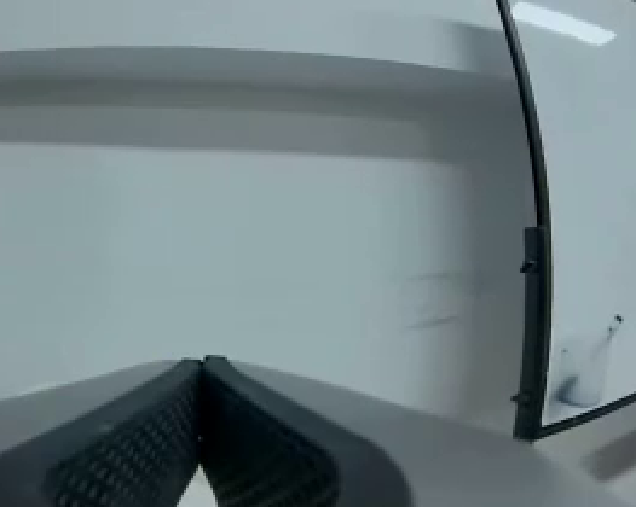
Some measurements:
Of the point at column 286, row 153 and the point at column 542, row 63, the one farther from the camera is the point at column 286, row 153.
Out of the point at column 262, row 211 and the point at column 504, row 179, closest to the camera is the point at column 262, row 211.
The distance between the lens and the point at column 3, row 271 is 0.596 m.
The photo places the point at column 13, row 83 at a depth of 0.580 m.
